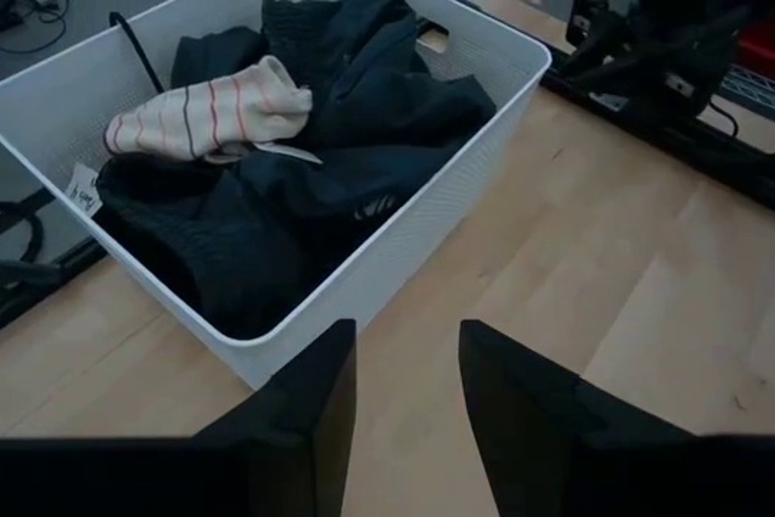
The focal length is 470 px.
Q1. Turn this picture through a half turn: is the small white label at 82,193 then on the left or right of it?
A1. right

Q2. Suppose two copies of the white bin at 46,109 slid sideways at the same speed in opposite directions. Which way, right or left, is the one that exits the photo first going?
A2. left

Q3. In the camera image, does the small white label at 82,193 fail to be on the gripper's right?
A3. yes

